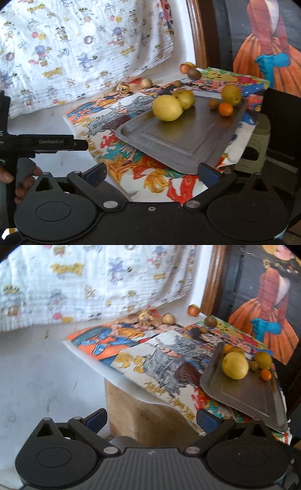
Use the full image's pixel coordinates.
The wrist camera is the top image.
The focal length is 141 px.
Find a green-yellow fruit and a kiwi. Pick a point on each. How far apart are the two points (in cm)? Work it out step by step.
Green-yellow fruit: at (185, 99), depth ≈ 30.4 cm
Kiwi: at (194, 74), depth ≈ 54.6 cm
Gap across the image ≈ 19.9 cm
Depth gap = 54.6 - 30.4 = 24.2 cm
Total distance = sqrt(gap across the image^2 + depth gap^2) = sqrt(19.9^2 + 24.2^2) = 31.3 cm
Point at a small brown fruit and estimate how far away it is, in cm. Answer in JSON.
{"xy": [214, 104], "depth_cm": 30.2}
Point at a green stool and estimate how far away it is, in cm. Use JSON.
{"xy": [254, 152], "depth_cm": 66.1}
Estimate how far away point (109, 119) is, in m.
0.340
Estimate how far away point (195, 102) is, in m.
0.361
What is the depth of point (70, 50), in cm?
36.6
